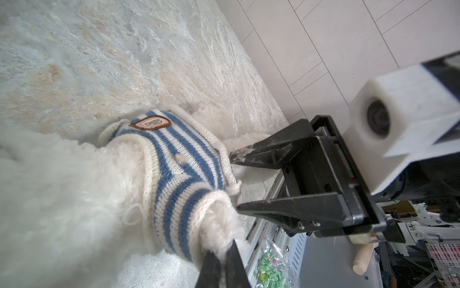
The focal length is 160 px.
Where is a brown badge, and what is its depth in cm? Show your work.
Position in the image: (154, 122)
Edges: (133, 126), (168, 119)
Apparent span = sqrt((168 - 133)^2 + (126 - 119)^2) = 36 px
Physical span ≈ 3.4 cm
Depth = focal length * physical span / apparent span = 160 * 3.4 / 36 = 15.1 cm
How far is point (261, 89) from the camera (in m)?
0.549
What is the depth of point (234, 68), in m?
0.474
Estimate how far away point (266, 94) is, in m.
0.562
